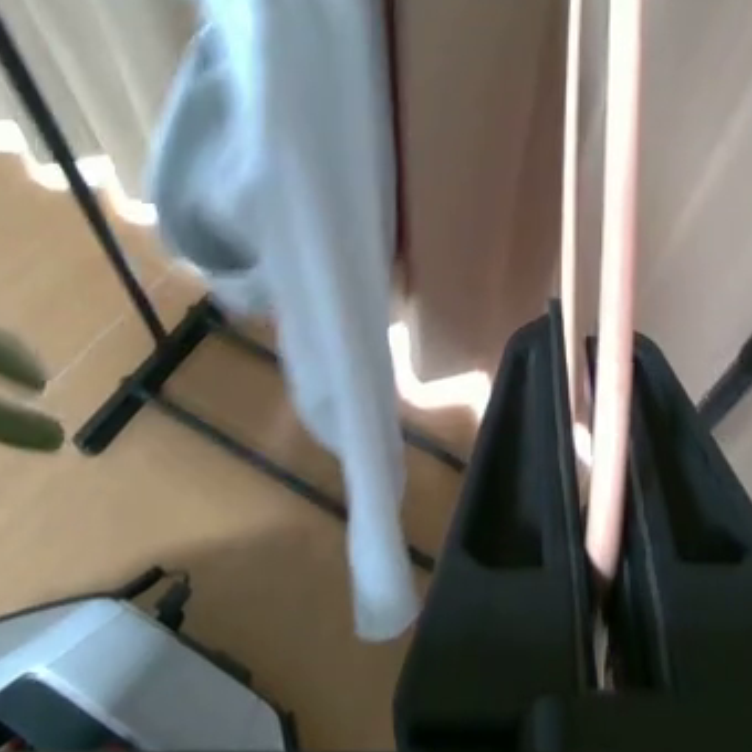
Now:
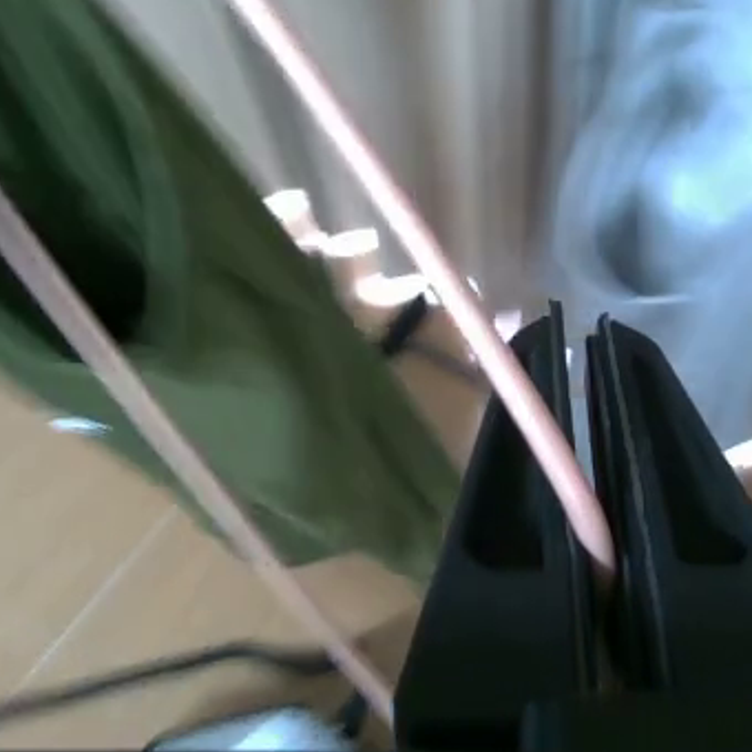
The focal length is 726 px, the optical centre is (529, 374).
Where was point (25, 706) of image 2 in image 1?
out of view
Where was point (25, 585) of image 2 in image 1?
out of view
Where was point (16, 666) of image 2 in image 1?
out of view
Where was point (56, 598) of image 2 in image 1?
out of view
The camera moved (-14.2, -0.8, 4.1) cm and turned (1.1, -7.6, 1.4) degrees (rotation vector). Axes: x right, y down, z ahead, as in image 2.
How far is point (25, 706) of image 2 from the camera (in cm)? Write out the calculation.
Same point in image 1: out of view, so can't triangulate
Depth ≈ 103.8 cm
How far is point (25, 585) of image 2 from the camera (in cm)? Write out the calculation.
Same point in image 1: out of view, so can't triangulate
Depth ≈ 111.5 cm
